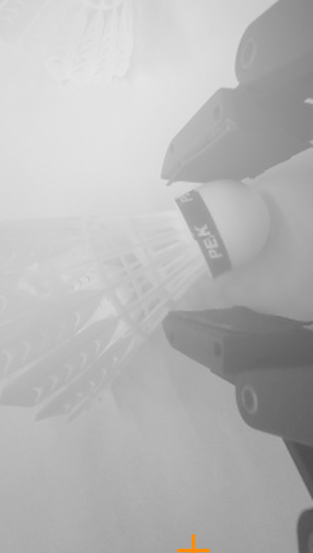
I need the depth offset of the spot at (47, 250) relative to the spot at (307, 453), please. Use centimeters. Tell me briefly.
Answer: Estimated 2.4 cm.
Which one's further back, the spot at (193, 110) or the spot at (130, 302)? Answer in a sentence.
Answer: The spot at (193, 110) lies farther out.
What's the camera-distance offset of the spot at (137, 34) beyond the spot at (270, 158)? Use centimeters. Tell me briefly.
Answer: 6.9 cm behind.
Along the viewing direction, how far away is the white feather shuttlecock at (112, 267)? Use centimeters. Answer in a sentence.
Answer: I'd say 8.8 cm.
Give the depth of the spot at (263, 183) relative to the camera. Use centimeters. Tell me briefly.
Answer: Somewhere near 11.2 cm.
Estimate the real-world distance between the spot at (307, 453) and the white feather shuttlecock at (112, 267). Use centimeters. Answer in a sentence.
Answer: My estimate is 5.8 cm.
